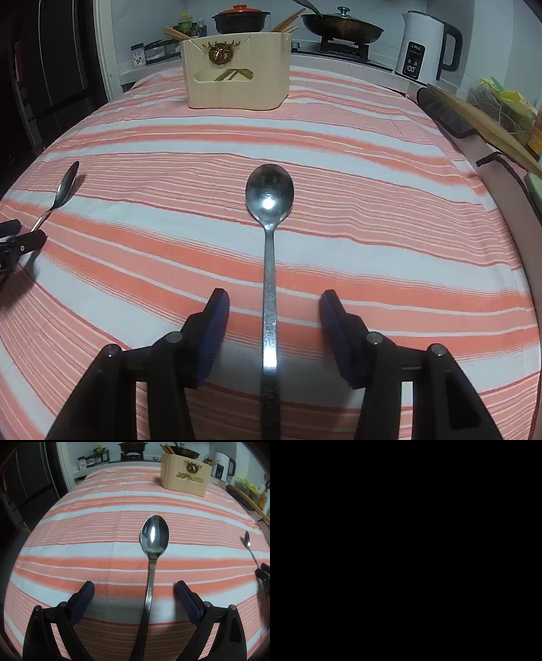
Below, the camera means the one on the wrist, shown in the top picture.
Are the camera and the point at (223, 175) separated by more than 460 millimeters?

no

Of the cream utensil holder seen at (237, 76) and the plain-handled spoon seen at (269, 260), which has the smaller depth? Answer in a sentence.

Of the cream utensil holder seen at (237, 76) and the plain-handled spoon seen at (269, 260), the shallower in depth is the plain-handled spoon.

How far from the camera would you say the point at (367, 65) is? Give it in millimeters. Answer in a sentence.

The point at (367, 65) sits 533 millimeters from the camera.

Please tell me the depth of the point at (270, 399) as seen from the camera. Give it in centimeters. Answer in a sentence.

Measured from the camera, the point at (270, 399) is 8.2 centimeters away.

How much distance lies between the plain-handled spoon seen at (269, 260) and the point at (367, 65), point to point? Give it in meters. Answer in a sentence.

The vector from the plain-handled spoon seen at (269, 260) to the point at (367, 65) has a length of 0.707 meters.

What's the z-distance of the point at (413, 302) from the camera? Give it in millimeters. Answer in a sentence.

The estimated depth of the point at (413, 302) from the camera is 116 millimeters.

